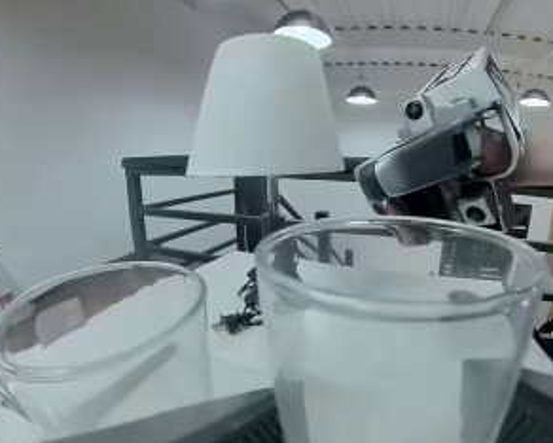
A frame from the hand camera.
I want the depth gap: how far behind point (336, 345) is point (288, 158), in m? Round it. ~0.3 m.
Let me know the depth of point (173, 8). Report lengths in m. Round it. ~2.6 m.
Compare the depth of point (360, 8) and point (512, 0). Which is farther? Point (360, 8).
